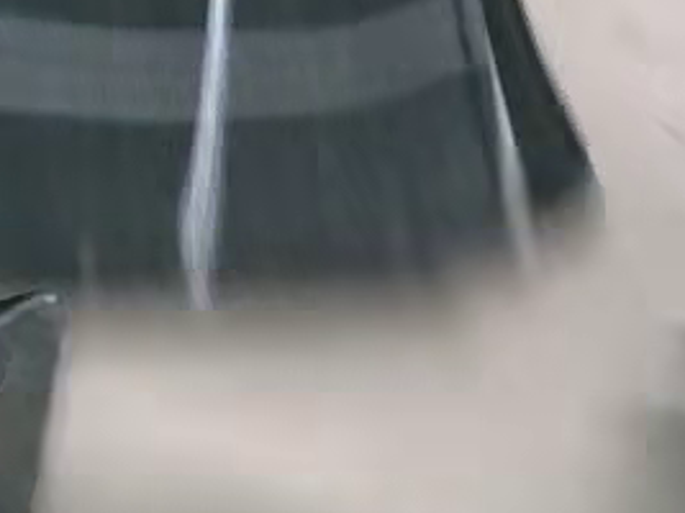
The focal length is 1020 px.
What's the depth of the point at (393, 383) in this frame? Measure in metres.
The depth is 0.104 metres.
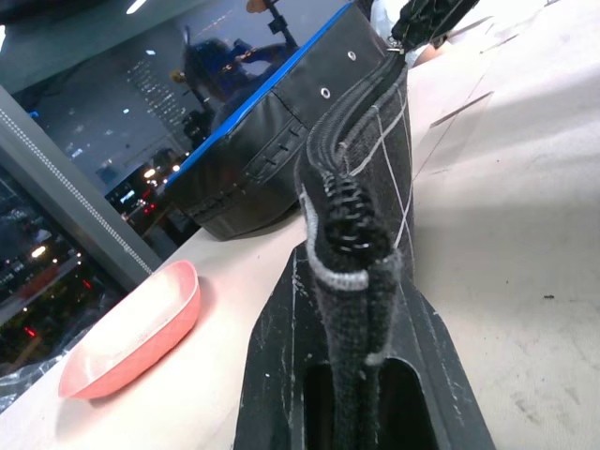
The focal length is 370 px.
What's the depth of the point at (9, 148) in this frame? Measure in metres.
The depth is 0.686 metres.
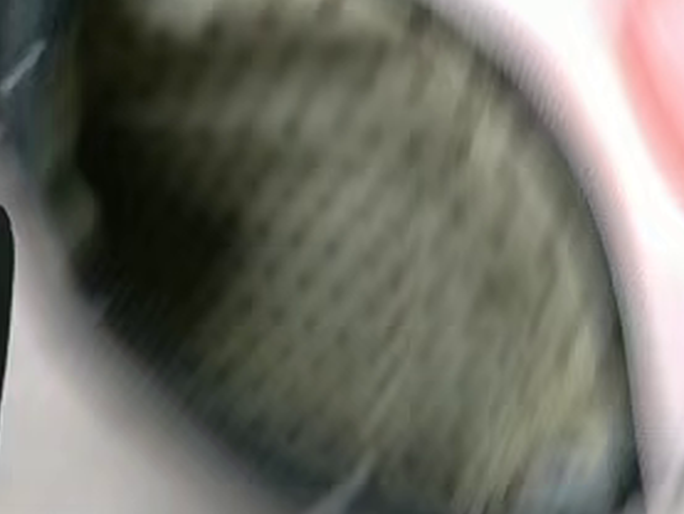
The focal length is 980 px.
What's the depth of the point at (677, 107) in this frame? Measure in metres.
The depth is 0.356 metres.
